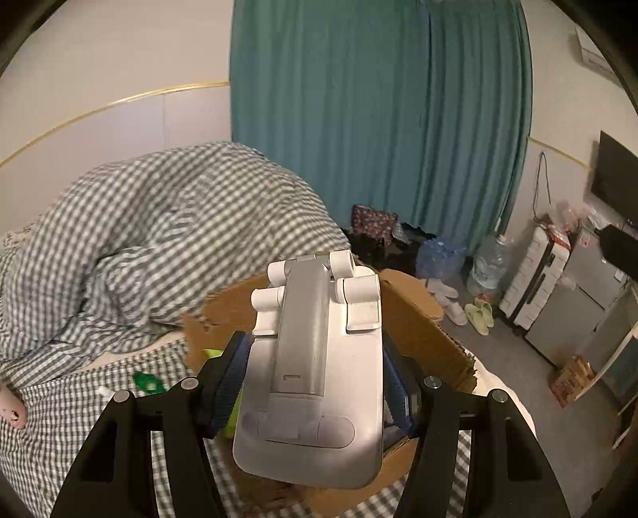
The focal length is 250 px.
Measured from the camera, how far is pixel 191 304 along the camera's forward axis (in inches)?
14.78

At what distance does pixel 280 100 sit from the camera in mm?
1106

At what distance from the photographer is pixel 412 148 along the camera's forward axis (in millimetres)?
1745

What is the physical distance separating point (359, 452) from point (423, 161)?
2247mm

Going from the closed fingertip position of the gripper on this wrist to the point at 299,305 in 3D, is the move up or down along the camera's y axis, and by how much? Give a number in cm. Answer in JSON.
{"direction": "up", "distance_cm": 2.0}

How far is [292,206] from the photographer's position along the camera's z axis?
0.509 meters

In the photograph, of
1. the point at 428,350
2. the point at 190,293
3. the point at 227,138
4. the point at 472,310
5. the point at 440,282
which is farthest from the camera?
the point at 440,282

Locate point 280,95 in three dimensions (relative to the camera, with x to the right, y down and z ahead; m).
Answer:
(-0.160, -0.975, 1.088)

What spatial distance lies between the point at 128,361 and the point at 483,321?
1.651 meters

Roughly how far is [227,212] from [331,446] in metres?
0.410

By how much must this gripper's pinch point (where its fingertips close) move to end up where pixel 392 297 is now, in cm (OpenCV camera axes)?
(11.2, -0.2, 18.8)

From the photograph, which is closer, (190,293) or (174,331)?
(190,293)

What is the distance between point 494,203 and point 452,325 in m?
1.046

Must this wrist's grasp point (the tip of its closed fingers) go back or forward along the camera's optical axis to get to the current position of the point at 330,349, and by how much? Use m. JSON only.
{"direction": "back", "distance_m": 0.031}

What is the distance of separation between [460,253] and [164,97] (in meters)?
2.030

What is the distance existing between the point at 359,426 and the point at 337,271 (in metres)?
0.070

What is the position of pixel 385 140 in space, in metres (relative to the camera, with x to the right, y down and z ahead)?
(0.579, -1.012, 1.614)

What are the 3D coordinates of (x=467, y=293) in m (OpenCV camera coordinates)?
(1.095, 0.140, 1.458)

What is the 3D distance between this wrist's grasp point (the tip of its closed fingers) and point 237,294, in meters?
0.234

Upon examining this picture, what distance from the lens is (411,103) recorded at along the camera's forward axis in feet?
4.895

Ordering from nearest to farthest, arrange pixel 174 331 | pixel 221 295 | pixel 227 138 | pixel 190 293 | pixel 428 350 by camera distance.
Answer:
pixel 428 350 → pixel 221 295 → pixel 190 293 → pixel 174 331 → pixel 227 138

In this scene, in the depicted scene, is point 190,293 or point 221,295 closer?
point 221,295

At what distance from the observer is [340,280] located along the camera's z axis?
0.112 m

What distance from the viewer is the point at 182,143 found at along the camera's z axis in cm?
94.1

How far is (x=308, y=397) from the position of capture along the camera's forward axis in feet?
0.280

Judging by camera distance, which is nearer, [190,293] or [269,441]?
[269,441]

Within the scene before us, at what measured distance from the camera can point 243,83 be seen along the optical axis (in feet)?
3.128
